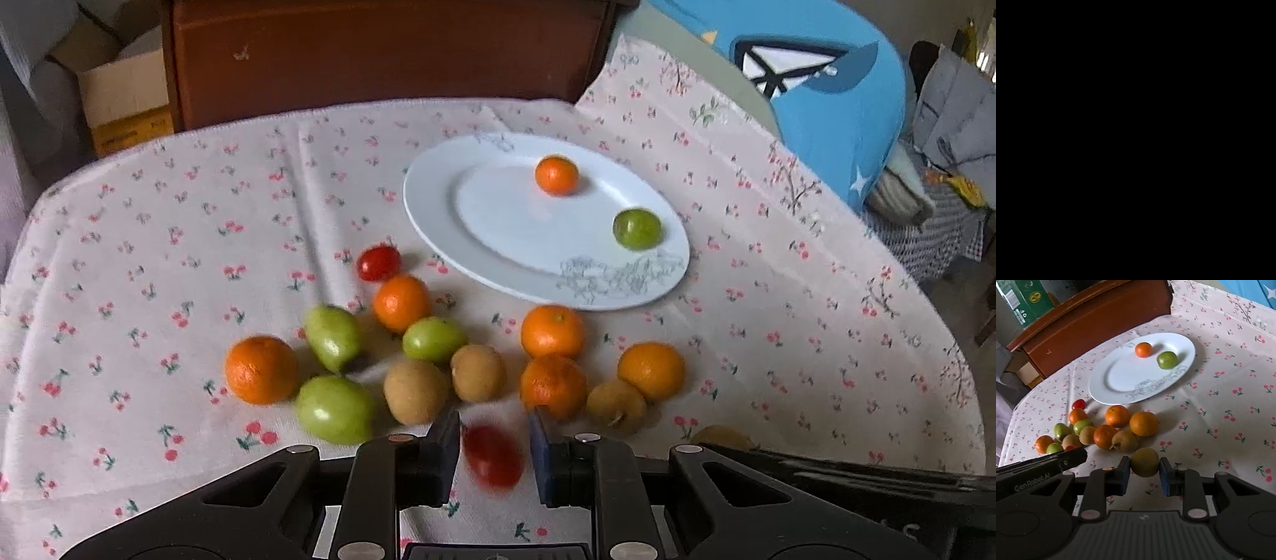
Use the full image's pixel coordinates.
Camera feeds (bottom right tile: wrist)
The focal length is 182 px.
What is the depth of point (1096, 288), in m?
0.344
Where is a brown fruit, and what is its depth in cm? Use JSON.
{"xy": [1144, 462], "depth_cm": 13.4}
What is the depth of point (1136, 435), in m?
0.225
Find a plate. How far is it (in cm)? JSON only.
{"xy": [1121, 391], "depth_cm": 29.3}
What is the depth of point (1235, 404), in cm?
19.8
